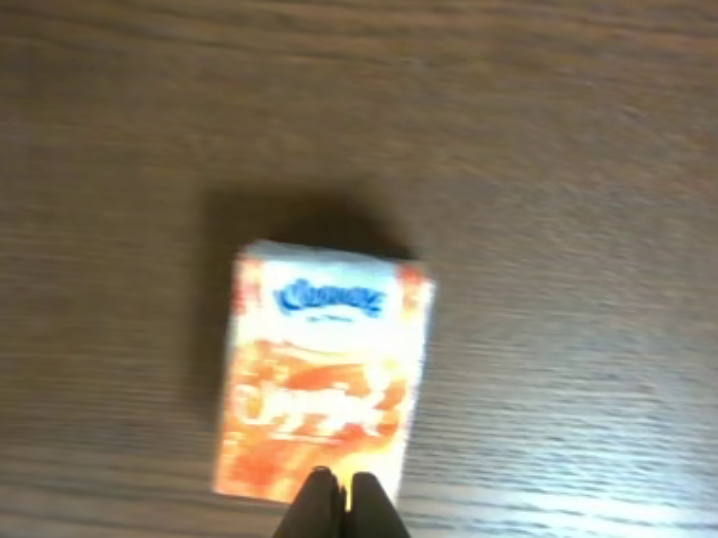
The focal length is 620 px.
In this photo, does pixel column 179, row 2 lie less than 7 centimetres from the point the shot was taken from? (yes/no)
no
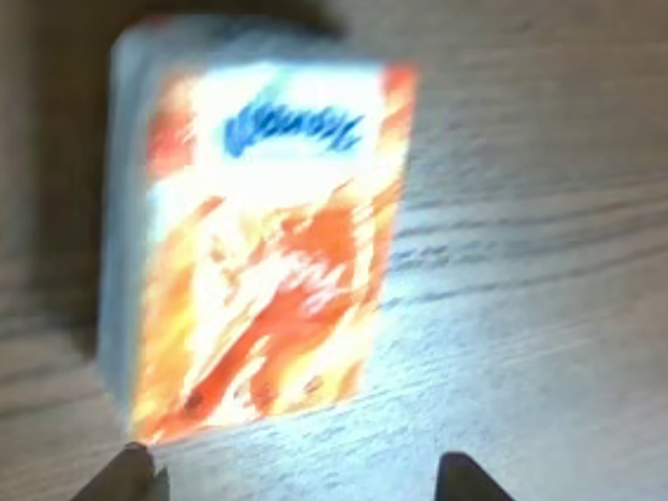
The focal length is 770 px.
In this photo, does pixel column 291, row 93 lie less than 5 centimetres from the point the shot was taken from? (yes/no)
no
